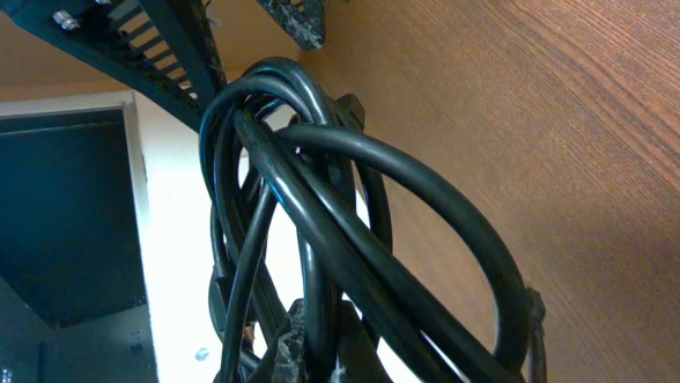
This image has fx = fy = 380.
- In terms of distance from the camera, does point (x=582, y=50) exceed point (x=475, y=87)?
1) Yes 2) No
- 2
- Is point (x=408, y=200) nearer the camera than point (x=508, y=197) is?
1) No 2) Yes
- 1
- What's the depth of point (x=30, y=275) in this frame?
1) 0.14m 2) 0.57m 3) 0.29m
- 2
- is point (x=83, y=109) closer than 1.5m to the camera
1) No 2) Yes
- 2
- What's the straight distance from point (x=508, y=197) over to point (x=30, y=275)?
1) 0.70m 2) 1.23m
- 1
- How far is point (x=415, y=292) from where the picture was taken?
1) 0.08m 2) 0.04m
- 1
